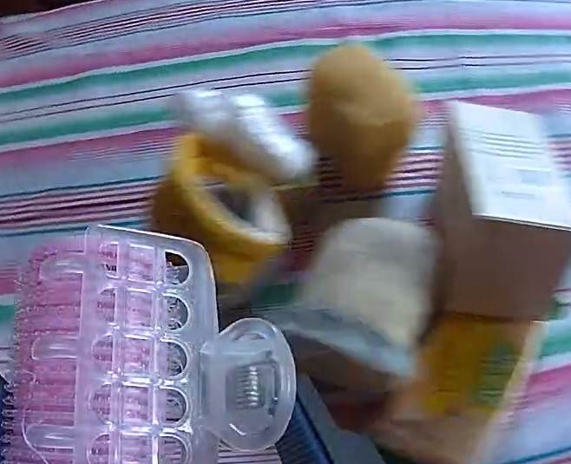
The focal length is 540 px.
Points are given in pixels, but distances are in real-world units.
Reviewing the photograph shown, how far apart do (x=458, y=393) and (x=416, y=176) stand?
0.434 feet

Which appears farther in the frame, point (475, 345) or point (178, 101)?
point (178, 101)

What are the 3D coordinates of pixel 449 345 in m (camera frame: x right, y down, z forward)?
(0.073, 0.047, 0.221)

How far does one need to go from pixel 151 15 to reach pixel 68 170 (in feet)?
0.547

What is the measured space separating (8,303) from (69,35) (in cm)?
24.3

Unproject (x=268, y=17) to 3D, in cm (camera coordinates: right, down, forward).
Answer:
(-0.6, -16.3, 38.7)

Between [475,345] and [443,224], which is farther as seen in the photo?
[443,224]

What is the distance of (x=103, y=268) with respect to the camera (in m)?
0.106

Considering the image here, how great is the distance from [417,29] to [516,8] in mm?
107

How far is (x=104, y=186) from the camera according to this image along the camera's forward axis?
0.298 meters

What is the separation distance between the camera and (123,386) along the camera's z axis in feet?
0.318

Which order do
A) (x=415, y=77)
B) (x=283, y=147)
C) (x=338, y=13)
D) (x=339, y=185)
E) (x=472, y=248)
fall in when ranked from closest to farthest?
(x=472, y=248) → (x=283, y=147) → (x=339, y=185) → (x=415, y=77) → (x=338, y=13)

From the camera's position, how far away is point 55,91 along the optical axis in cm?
35.0

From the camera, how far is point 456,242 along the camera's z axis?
22.1 cm

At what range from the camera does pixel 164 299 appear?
109mm

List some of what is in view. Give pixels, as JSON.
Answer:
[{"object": "clear pink hair roller clip", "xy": [127, 389]}]

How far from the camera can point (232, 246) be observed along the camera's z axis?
0.214 metres

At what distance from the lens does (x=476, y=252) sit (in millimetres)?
205
